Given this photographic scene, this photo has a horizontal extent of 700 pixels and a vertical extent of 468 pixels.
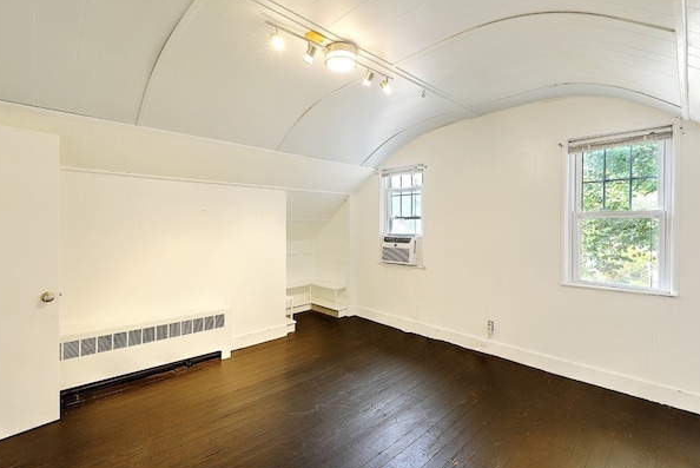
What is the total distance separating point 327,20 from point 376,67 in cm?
65

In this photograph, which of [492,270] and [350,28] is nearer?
[350,28]

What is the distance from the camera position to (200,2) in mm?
1782

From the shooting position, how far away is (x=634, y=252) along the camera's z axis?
276cm

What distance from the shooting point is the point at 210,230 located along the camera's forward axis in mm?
3690

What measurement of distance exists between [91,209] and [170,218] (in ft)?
2.07

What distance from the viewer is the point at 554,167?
3092 millimetres

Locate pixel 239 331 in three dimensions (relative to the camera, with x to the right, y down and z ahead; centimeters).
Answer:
(-126, 112, 388)

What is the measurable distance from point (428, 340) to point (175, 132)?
11.4ft

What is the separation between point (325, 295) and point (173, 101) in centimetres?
355

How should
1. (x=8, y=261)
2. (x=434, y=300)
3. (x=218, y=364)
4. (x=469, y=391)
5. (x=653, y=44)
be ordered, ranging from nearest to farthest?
(x=653, y=44)
(x=8, y=261)
(x=469, y=391)
(x=218, y=364)
(x=434, y=300)

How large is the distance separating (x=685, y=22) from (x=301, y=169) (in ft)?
10.7

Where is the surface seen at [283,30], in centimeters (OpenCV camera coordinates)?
(-40, -123, 199)

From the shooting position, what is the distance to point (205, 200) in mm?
3639

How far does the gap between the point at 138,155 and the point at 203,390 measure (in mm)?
2107

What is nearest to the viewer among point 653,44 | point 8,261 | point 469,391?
point 653,44

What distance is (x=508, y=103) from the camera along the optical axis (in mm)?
3198

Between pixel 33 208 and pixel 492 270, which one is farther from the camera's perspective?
pixel 492 270

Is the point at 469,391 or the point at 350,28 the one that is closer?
the point at 350,28

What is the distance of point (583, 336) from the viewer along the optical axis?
9.77 feet

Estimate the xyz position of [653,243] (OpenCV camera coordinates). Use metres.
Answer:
(2.50, 0.08, 2.66)

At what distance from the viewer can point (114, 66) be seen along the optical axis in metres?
2.15

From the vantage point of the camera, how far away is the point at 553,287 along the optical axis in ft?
10.3
